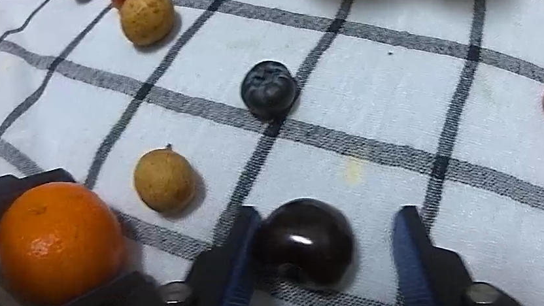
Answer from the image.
To push the checked cloth at (452, 64) out of the shot without it ever being centred, should the camera turn right or left? Return JSON. Answer: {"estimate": "left"}
Which half of the photo should I crop off to remove the part of the checked cloth at (452, 64), left or right? Return JSON. Answer: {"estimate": "right"}
